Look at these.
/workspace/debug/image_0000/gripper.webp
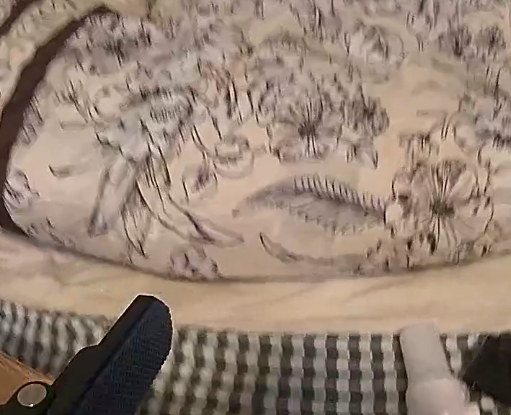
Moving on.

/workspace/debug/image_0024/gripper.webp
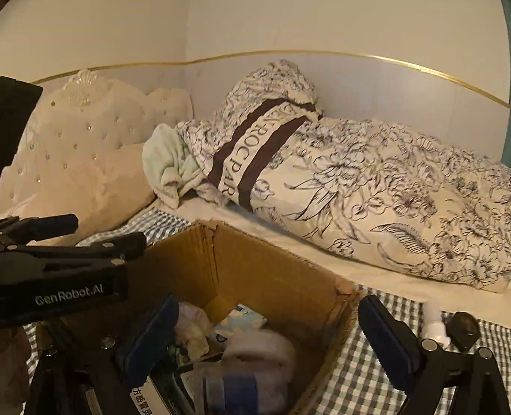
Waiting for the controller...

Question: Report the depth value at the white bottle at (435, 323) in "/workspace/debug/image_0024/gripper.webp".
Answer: About 25.4cm

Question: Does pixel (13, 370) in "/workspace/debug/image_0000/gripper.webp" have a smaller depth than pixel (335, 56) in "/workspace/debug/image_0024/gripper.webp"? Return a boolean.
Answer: True

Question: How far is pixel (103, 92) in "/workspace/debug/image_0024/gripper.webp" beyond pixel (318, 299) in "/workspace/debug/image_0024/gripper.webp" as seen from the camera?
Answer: About 77.8cm

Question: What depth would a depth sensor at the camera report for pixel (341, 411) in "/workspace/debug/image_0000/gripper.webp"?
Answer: About 31.2cm

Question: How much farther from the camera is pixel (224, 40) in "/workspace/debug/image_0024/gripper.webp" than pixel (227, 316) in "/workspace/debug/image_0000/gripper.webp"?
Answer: 83.7cm

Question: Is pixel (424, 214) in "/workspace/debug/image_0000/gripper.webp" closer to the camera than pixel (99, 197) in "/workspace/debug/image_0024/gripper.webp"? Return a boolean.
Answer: True

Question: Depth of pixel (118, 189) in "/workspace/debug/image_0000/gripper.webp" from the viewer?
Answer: About 41.3cm

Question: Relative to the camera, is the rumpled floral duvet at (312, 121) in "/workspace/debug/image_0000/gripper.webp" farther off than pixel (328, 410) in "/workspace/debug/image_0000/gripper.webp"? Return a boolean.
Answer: True

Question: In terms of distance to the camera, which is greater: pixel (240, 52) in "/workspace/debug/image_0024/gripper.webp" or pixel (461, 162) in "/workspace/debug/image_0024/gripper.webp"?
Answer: Pixel (240, 52) in "/workspace/debug/image_0024/gripper.webp"

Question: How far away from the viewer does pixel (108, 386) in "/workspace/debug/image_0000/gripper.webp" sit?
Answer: About 8.6cm

